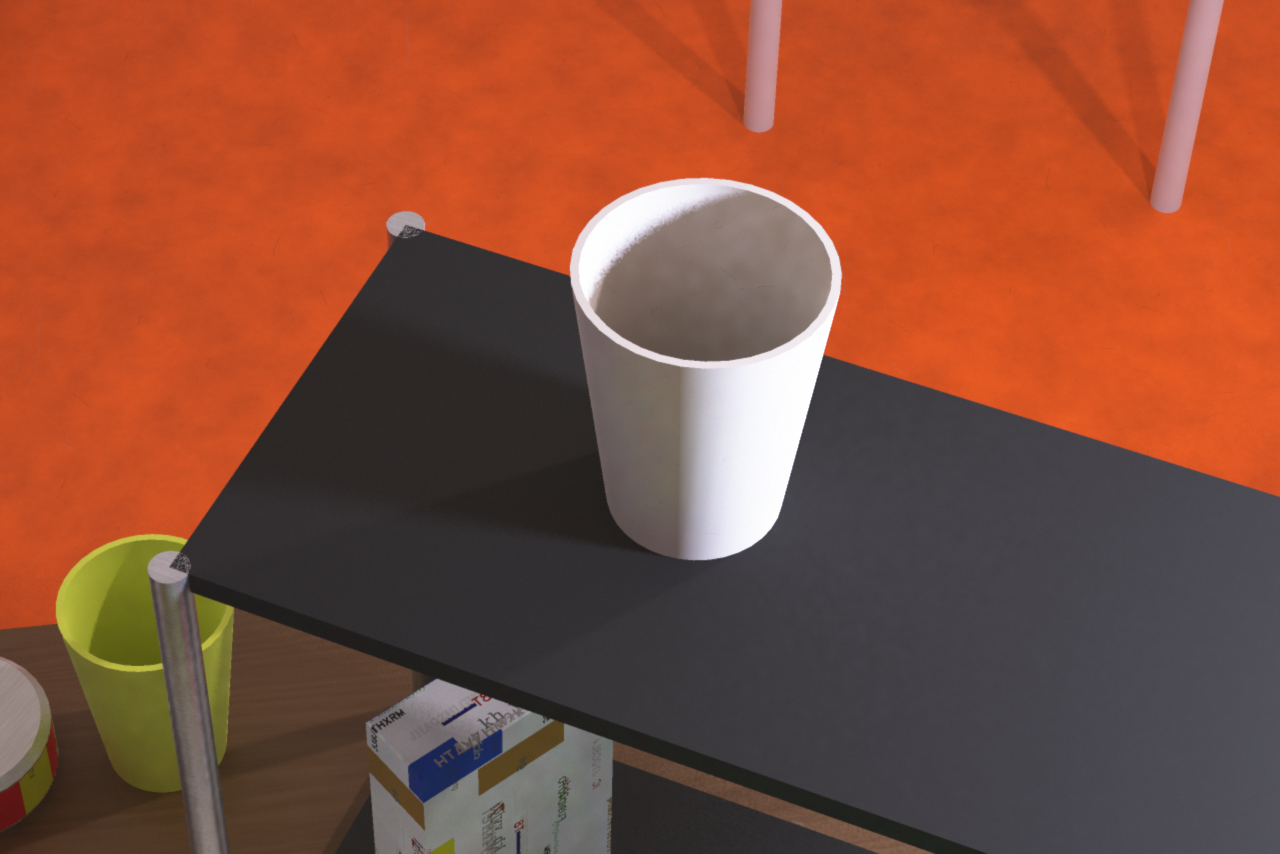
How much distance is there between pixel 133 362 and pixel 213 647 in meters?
1.338

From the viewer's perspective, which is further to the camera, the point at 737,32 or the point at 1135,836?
the point at 737,32

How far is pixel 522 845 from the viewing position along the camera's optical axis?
1200 millimetres

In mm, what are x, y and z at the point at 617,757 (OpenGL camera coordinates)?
(-10, -148, -1352)

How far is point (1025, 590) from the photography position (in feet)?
3.379

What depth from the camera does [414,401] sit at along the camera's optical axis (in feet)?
3.555

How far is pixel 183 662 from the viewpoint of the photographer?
3.465 ft

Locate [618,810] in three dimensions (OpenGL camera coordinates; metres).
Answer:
(-0.009, -0.168, -1.319)

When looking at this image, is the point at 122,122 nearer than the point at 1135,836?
No

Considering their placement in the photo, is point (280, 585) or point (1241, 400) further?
point (1241, 400)

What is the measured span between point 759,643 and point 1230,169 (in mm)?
1851

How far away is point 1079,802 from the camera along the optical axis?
3.184ft

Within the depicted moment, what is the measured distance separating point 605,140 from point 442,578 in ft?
5.826

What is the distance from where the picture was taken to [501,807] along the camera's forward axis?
117.0cm

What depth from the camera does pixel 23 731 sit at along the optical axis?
1.311 meters

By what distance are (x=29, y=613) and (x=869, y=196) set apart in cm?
85.1

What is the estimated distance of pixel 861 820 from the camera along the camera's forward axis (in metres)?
0.971
